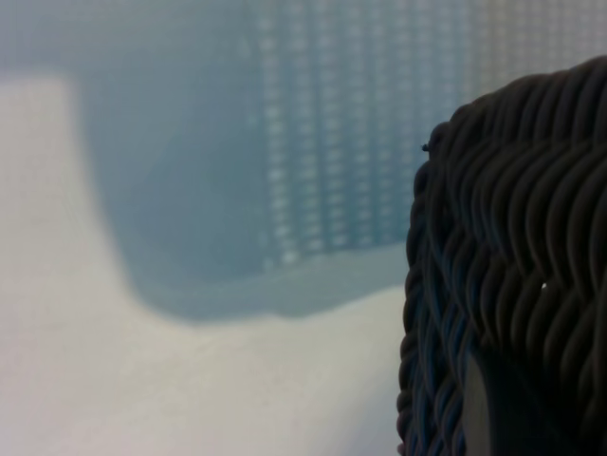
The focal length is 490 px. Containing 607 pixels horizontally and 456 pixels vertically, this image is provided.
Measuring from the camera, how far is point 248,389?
13.5 centimetres

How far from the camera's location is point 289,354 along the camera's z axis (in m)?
0.138
